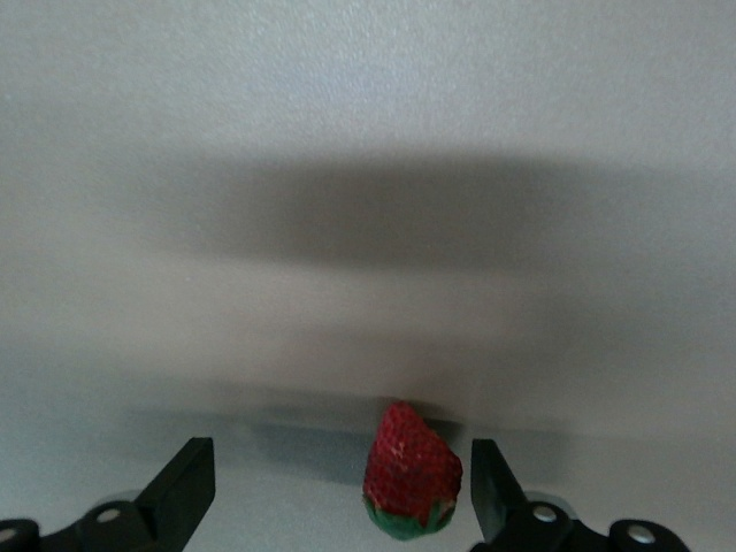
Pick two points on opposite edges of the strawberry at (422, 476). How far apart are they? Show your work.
True span ≈ 2.8 cm
Edge pixels: (368, 461), (459, 486)
Apparent span = sqrt((459 - 368)^2 + (486 - 461)^2) = 94 px
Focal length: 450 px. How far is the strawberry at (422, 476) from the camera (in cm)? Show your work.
Depth = focal length * true span / apparent span = 450 * 2.8 / 94 = 13.4 cm
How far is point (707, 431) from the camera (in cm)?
14.4
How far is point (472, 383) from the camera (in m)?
0.142
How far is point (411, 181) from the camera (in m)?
0.123
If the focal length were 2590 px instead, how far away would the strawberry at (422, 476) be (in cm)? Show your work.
Depth = focal length * true span / apparent span = 2590 * 2.8 / 94 = 77.1 cm
